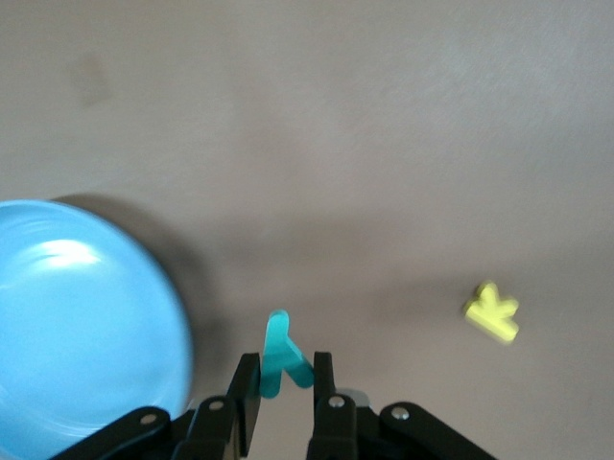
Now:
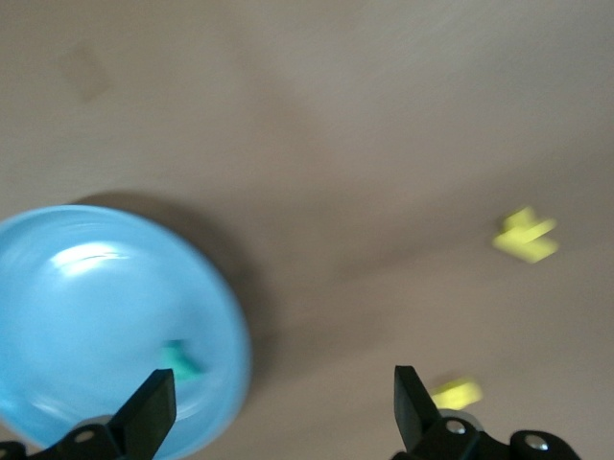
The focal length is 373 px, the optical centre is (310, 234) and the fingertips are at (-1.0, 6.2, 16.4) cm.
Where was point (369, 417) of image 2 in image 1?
out of view
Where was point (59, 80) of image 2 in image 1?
[64, 83]
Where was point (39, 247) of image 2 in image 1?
[11, 237]
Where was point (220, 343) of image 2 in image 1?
[169, 364]
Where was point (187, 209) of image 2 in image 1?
[160, 226]
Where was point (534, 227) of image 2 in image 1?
[500, 305]
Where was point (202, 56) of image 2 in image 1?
[201, 82]
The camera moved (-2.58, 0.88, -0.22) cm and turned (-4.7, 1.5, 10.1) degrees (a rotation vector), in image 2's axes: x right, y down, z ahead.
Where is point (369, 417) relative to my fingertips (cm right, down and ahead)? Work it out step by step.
Match in image 1: out of view, so can't triangulate
Estimated depth ≈ 28.2 cm
Right of the camera ≈ 4.6 cm
Down from the camera ≈ 14.0 cm
From the fingertips = (right, down, depth) − fingertips = (4.6, 14.0, 28.2) − (-1.0, 6.2, 16.4) = (5.6, 7.8, 11.8) cm
Would the fingertips close on that exact spot? no
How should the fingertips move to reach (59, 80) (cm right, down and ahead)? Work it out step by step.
Match in image 1: (64, 83)
Lens distortion: small
With the camera's turn undone = (64, 83) rotated by (4.7, -1.5, -10.1) degrees = (14, 93)
Shift in x = 14 − 59 = -45 px
Pixels from centre = 14 − 310 = -296 px
Depth = (focal length × move right − pixels from centre × move ahead) / shift = (373 × (-2.58) − (-296) × (-0.22)) / (-45) = (-962.34 − 65.12) / (-45) = -1027.46 / (-45) = 22.8 cm
Right of the camera ≈ -15.5 cm
Down from the camera ≈ -9.5 cm
From the fingertips = (right, down, depth) − fingertips = (-15.5, -9.5, 22.8) − (-1.0, 6.2, 16.4) = (-14.5, -15.7, 6.4) cm
Would the fingertips close on that exact spot? no
